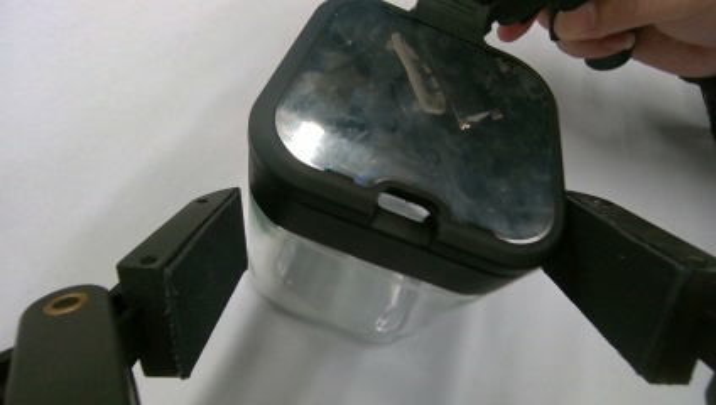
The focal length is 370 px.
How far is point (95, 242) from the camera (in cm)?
13.7
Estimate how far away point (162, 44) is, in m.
0.199
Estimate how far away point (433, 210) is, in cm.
7.6
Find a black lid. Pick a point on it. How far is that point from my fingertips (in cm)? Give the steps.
Where the fingertips would meet: at (390, 209), depth ~ 11.2 cm
Black lid: at (406, 157), depth ~ 8.0 cm
Ahead = object depth - fingertip depth = 8.0 - 11.2 = -3.2 cm
Right of the fingertips ~ 0.1 cm
Down from the fingertips ~ -1.2 cm
Total distance = sqrt(ahead**2 + right**2 + down**2) = sqrt((-3.2)**2 + 0.1**2 + (-1.2)**2) = 3.4 cm
